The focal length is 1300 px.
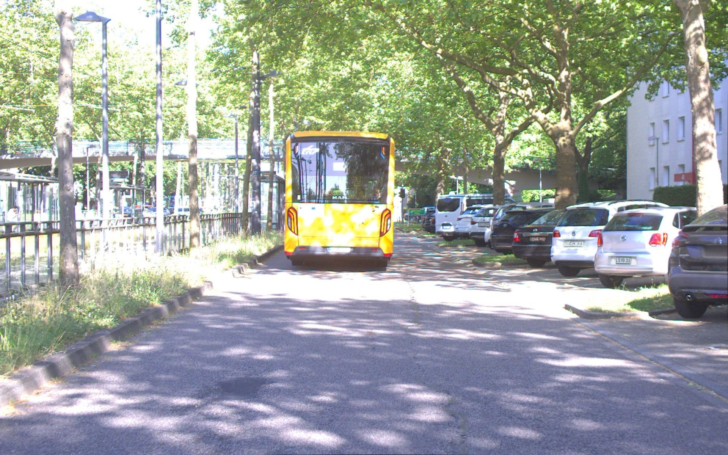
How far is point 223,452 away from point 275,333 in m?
7.20

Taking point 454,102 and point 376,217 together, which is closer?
point 376,217

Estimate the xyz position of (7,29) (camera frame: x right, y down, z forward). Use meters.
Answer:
(-13.75, -7.43, 50.37)

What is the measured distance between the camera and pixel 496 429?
8.89m

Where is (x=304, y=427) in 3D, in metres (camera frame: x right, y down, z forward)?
(-0.39, 1.38, 8.85)

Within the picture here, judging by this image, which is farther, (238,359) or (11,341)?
(238,359)

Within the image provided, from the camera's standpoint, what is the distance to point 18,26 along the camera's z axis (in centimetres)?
5209

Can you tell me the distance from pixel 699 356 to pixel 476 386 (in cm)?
310

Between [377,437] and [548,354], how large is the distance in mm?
5167

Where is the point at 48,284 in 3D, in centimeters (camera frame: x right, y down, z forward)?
(-409, 80, 1694)

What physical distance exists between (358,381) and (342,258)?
1986 cm

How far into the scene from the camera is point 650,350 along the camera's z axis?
1364cm

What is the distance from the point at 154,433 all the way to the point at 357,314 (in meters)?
9.48

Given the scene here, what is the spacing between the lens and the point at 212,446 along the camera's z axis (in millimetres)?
8165

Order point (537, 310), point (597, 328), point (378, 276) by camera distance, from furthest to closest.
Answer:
point (378, 276), point (537, 310), point (597, 328)

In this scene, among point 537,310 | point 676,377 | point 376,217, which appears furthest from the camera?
point 376,217

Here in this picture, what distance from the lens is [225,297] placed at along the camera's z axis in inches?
807

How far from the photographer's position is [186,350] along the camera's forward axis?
1321 cm

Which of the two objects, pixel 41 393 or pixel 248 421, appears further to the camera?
pixel 41 393

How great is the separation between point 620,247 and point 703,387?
1227cm

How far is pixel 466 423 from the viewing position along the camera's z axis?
30.0 ft

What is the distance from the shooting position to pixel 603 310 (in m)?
17.6

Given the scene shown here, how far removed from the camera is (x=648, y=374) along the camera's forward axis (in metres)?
11.9
